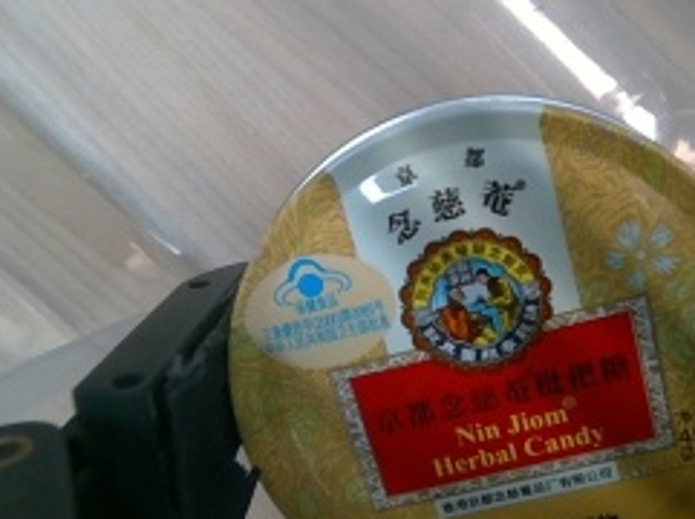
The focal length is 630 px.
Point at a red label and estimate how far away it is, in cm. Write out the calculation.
Position in the image: (459, 425)
Edge pixels: (370, 442), (644, 376)
Apparent size = √((644 − 370)² + (442 − 376)²) = 282 px
True size ≈ 3.1 cm
Distance = focal length × true size / apparent size = 630 × 3.1 / 282 = 6.9 cm
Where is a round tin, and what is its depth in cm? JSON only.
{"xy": [503, 361], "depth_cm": 6.8}
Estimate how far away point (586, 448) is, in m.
0.07
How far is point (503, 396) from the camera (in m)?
0.07
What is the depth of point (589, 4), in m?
0.15
